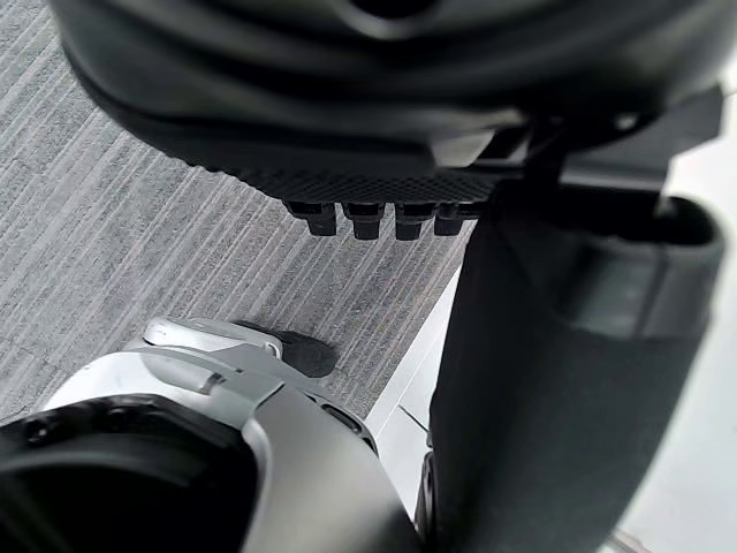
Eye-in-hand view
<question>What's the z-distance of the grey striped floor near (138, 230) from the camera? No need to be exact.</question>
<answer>That's 55 cm.</answer>
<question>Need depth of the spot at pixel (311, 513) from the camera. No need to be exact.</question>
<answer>Somewhere near 7 cm.</answer>
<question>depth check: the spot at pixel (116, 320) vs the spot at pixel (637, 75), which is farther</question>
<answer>That would be the spot at pixel (116, 320).</answer>
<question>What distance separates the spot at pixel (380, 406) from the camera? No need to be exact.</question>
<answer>Its depth is about 62 cm.</answer>
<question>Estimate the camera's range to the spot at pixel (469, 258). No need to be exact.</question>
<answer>The spot at pixel (469, 258) sits about 6 cm away.</answer>
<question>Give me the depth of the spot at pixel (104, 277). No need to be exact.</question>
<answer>Its depth is about 54 cm.</answer>
